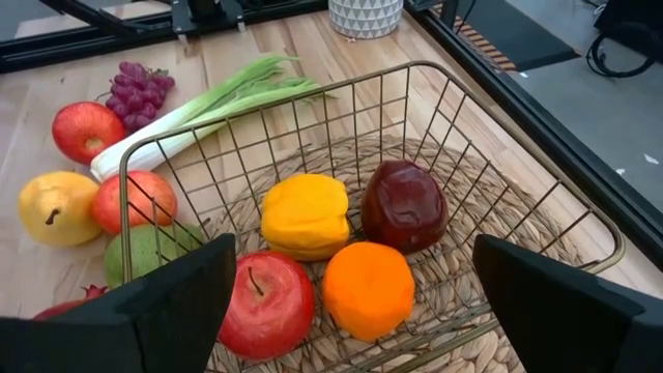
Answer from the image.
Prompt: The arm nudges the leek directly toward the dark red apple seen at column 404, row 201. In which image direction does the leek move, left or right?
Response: Right

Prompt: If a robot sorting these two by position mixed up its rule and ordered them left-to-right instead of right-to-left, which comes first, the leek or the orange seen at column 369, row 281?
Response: The leek

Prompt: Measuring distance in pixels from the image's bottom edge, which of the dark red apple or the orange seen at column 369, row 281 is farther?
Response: The dark red apple

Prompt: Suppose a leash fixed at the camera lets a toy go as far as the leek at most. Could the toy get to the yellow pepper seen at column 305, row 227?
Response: Yes

